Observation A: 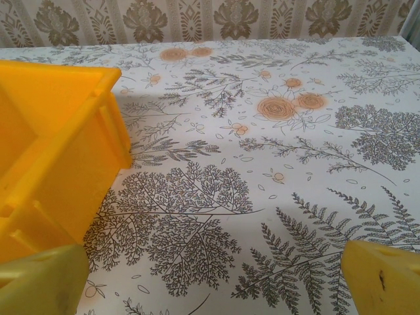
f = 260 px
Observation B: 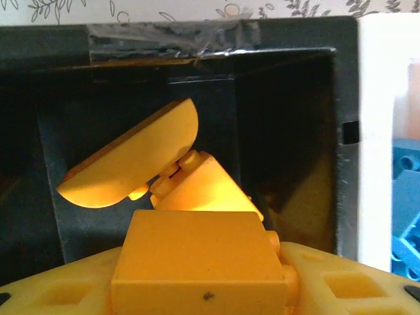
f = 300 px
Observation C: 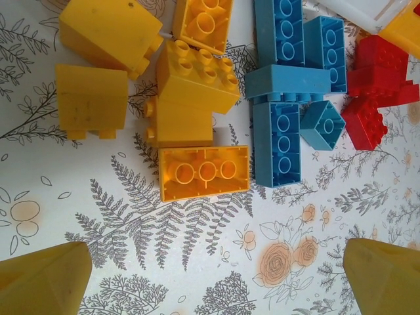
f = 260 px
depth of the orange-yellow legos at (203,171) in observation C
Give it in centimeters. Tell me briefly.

Estimated at 16.8 cm.

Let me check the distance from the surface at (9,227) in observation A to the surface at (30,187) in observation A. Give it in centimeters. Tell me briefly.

About 1.9 cm.

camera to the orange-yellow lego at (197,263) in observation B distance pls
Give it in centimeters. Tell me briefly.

6.8 cm.

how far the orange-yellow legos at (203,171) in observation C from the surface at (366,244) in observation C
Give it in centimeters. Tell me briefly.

Around 10.4 cm, point to point.

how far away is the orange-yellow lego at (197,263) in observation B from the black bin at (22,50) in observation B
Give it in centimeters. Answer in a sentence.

It comes to 6.4 cm.

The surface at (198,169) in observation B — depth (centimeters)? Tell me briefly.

Looks like 12.6 cm.

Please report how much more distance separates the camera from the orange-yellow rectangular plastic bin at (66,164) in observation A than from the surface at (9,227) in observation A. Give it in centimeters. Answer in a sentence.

It's 3.5 cm farther away.

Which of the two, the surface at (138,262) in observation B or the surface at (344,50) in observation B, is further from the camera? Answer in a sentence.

The surface at (344,50) in observation B is the farther one.

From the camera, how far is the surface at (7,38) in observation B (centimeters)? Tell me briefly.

Roughly 6.5 cm from the viewpoint.

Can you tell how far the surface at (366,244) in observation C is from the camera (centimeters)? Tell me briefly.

Estimated at 8.2 cm.

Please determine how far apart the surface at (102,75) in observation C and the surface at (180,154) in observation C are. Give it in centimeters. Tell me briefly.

approx 6.2 cm

